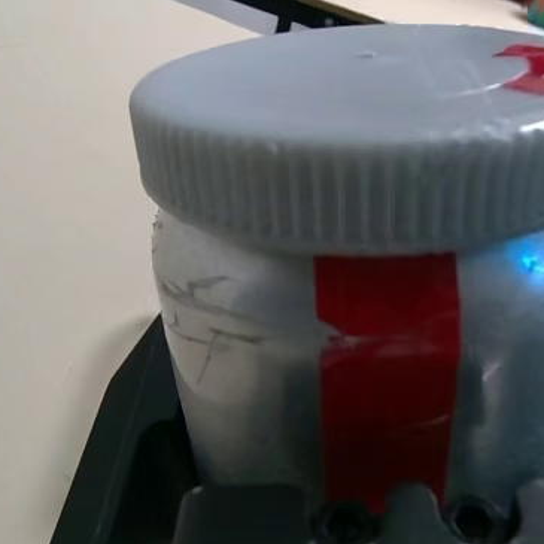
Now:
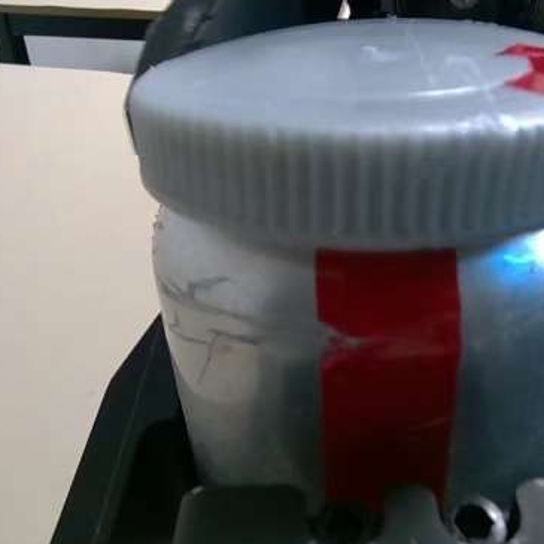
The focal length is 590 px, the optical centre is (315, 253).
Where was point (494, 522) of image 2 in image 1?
on the gripper
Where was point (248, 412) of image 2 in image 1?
on the gripper
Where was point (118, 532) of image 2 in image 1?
on the gripper
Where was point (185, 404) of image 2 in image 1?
on the gripper
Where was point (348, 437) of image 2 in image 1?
on the gripper
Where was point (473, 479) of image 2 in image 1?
on the gripper
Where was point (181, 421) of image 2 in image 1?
on the gripper
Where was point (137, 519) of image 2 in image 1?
on the gripper
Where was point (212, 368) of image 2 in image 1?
on the gripper
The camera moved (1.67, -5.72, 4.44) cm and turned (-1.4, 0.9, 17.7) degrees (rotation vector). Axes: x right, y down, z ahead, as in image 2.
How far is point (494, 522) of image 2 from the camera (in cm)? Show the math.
In image 1: it moves with the camera, so can't triangulate
Estimated depth: about 6.0 cm
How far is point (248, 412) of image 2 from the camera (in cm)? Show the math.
In image 1: it moves with the camera, so can't triangulate
Estimated depth: about 7.1 cm
